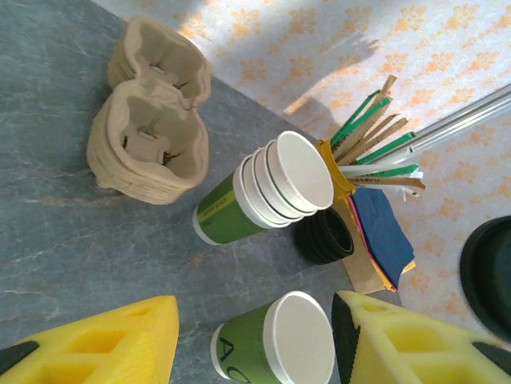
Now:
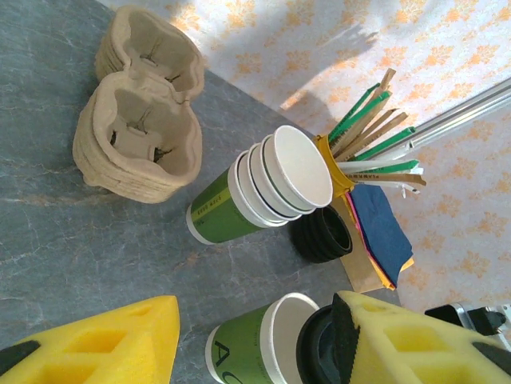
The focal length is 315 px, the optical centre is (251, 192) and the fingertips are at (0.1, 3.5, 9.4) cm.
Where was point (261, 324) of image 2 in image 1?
[264, 321]
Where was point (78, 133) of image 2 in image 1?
[92, 137]
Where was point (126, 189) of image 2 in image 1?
[137, 191]
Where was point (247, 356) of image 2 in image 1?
[250, 351]
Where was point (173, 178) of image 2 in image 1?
[181, 180]
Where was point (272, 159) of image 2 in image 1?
[275, 163]
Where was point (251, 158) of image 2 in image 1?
[255, 161]
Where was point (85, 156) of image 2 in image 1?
[99, 159]
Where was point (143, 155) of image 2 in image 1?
[152, 159]
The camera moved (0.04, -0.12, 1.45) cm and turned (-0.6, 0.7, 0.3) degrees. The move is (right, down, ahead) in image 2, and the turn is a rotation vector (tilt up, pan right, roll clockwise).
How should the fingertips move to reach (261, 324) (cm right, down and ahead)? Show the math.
Same point in image 1: (264, 321)
Lens distortion: small
Without the rotation = (264, 321) rotated by (0.6, -0.7, -0.3) degrees = (261, 317)
Disparity in y = 317 - 324 = -7 px, too small to triangulate
Depth by eye ≈ 27.1 cm
Right of the camera = (x - centre x) · depth / focal length = (261 - 251) · 27.1 / 315 = 0.9 cm
Down from the camera = (y - centre y) · depth / focal length = (324 - 192) · 27.1 / 315 = 11.4 cm
Offset = (right, down, depth) - fingertips = (0.9, 11.4, 27.1) - (0.1, 3.5, 9.4) = (0.8, 7.9, 17.7) cm
Between the fingers? no
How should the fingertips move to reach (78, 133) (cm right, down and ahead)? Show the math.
Same point in image 1: (92, 137)
Lens distortion: small
Without the rotation = (92, 137) rotated by (0.6, -0.7, -0.3) degrees = (87, 134)
Disparity in x = 87 - 78 = 9 px, too small to triangulate
Depth by eye ≈ 27.2 cm
Right of the camera ≈ -15.1 cm
Down from the camera ≈ -5.2 cm
Offset = (right, down, depth) - fingertips = (-15.1, -5.2, 27.2) - (0.1, 3.5, 9.4) = (-15.2, -8.7, 17.8) cm
Between the fingers? no
